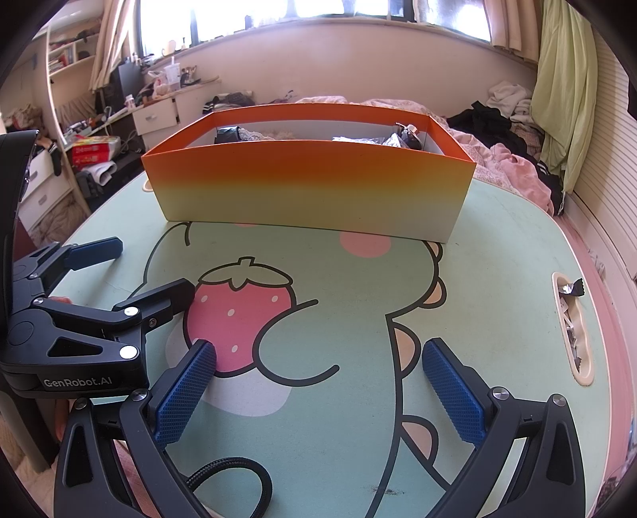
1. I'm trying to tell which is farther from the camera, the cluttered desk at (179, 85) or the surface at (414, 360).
The cluttered desk at (179, 85)
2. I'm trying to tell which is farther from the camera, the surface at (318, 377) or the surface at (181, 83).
The surface at (181, 83)
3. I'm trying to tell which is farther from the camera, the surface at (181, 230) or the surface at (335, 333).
The surface at (181, 230)
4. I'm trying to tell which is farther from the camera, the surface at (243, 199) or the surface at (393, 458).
The surface at (243, 199)
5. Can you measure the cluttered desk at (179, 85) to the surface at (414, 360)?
1.523 meters
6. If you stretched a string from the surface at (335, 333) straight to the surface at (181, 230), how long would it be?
0.153 meters
